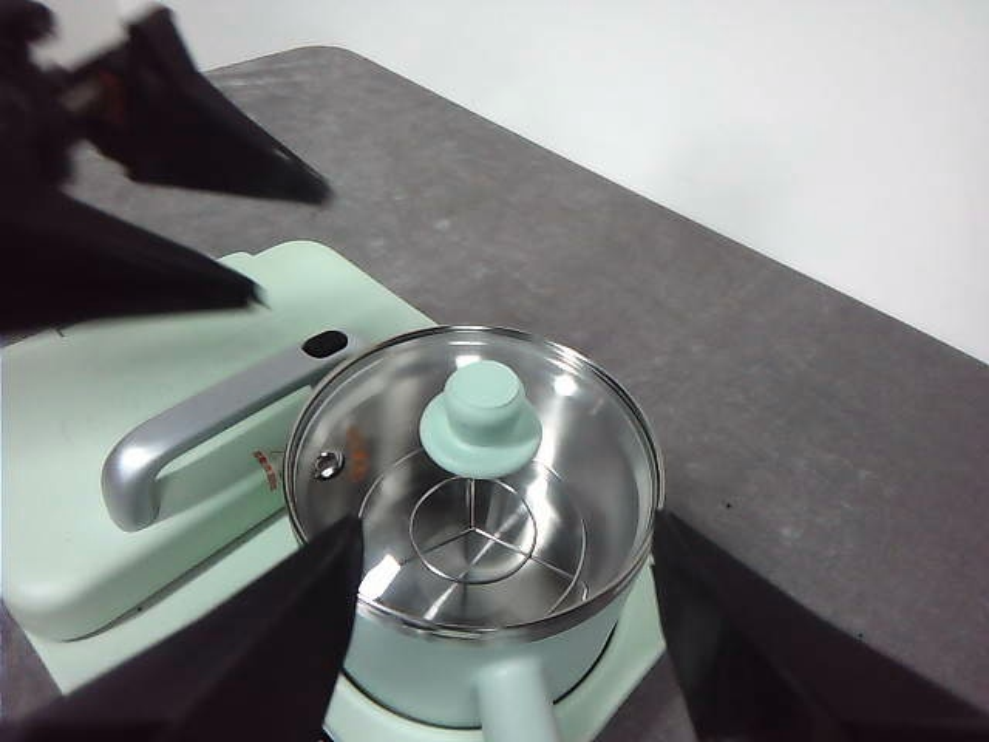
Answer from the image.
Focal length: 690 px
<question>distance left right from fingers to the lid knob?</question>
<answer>11 mm left</answer>
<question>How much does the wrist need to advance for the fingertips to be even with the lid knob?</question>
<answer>131 mm</answer>
